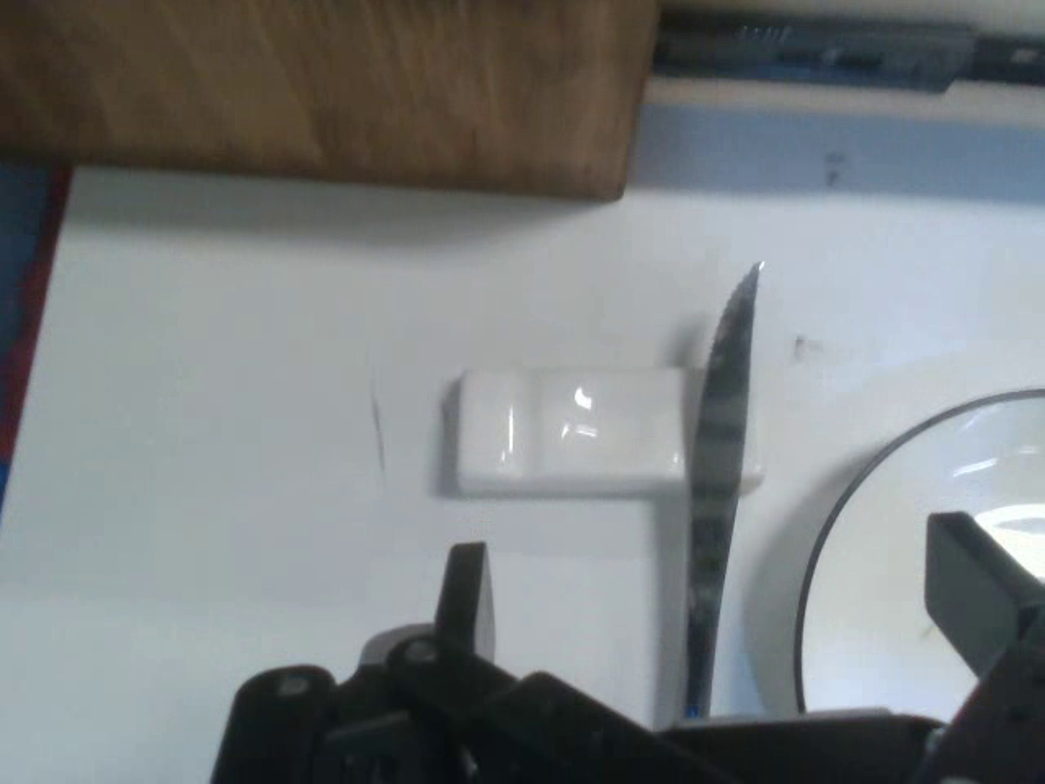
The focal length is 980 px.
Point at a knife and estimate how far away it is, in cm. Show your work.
Pixel: (714, 492)
Edges: (690, 487), (741, 492)
Size in pixels = √((741 − 690)² + (492 − 487)²) = 51 px
True size ≈ 1.7 cm
Depth = focal length × true size / size in pixels = 980 × 1.7 / 51 = 32.7 cm
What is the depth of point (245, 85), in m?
0.32
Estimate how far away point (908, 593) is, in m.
0.33
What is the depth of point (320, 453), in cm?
35.3
